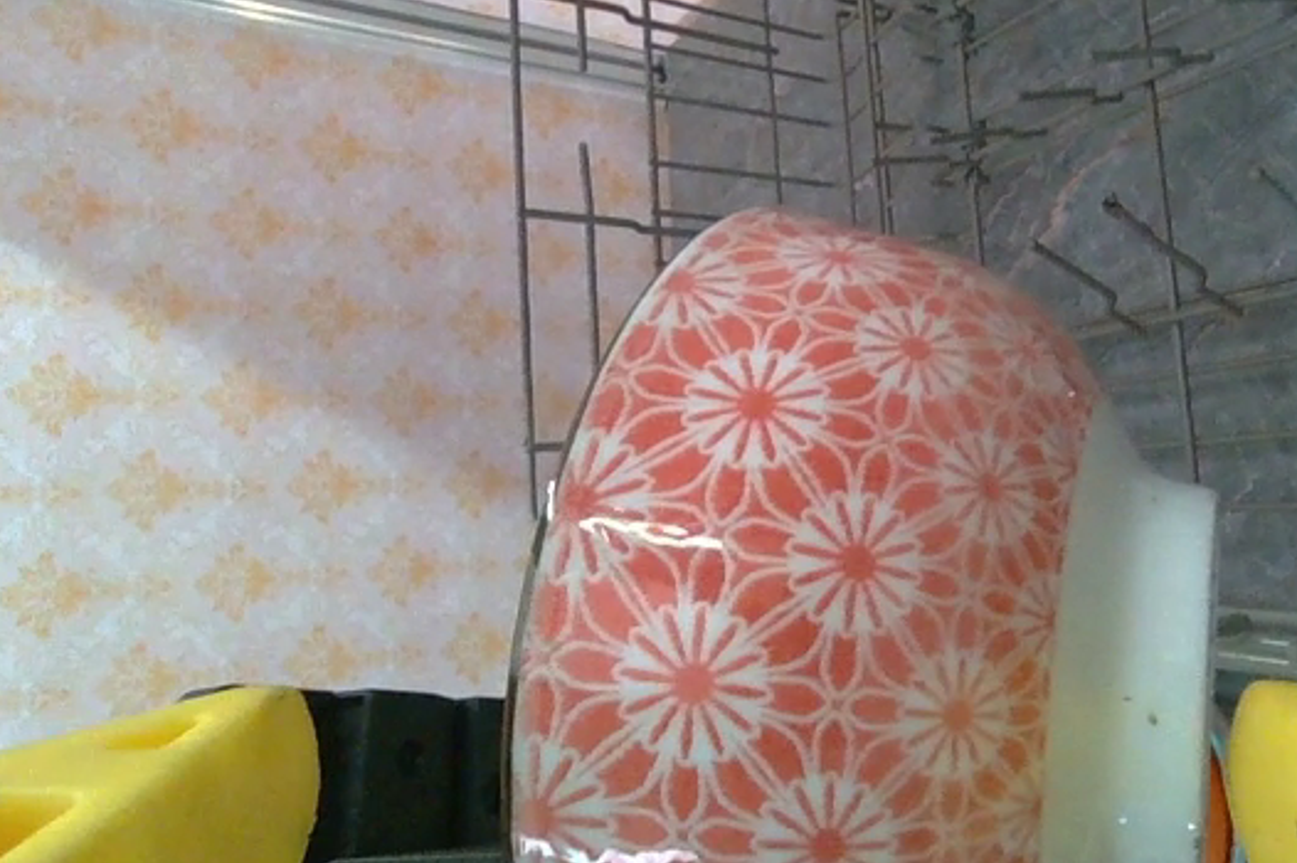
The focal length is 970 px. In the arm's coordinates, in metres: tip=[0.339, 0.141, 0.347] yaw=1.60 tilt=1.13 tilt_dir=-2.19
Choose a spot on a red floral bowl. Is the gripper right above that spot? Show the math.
Red floral bowl: at (787, 639)
Going straight down, the gripper lands at: (770, 729)
Offset right in the image ≈ 0.010 m
Offset up in the image ≈ 0.011 m
Image right, in the arm's axes = (cos(yaw), sin(yaw)) = (cos(1.60), sin(1.60)) = (-0.029, 1.000)
Image up, in the arm's axes = (-sin(yaw), cos(yaw)) = (-1.000, -0.029)
Move = offset right × image right + offset up × image up = 0.010 × (-0.029, 1.000) + 0.011 × (-1.000, -0.029) = (-0.011, 0.010) m
Goal = tip + move = (0.339, 0.141) + (-0.011, 0.010) = (0.328, 0.151) m
Length of the move = √((-0.011)² + 0.010²) = 0.015 m
Lined up (within 0.02 m)? 0.015 < 0.02, so yes
